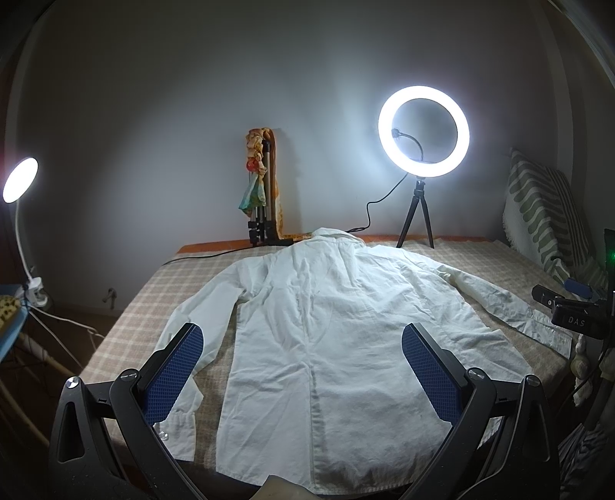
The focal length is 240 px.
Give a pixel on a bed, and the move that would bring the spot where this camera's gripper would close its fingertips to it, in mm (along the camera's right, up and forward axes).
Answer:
(169,292), offset (-307, -51, 344)

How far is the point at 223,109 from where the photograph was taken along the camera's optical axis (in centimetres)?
57.6

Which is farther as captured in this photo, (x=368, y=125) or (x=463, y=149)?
(x=368, y=125)

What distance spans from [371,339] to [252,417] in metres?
0.21

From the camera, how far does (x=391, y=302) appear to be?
415 mm

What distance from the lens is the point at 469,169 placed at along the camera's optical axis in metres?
0.68

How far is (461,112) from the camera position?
445 millimetres

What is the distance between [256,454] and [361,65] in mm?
888

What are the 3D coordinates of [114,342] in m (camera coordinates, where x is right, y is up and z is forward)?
(-0.355, -0.165, 0.316)

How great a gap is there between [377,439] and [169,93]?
935 mm

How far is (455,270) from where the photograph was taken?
0.45 meters

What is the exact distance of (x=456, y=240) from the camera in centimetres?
73.0

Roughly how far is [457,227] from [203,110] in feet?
3.22

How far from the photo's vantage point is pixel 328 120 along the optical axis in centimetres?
61.2

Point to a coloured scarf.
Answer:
(260,192)

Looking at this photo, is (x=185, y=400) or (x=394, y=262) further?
(x=394, y=262)

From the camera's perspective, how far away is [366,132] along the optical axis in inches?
24.72

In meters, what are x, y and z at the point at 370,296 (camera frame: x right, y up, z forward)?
(0.131, -0.081, 0.445)

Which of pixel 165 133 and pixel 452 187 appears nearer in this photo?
pixel 165 133
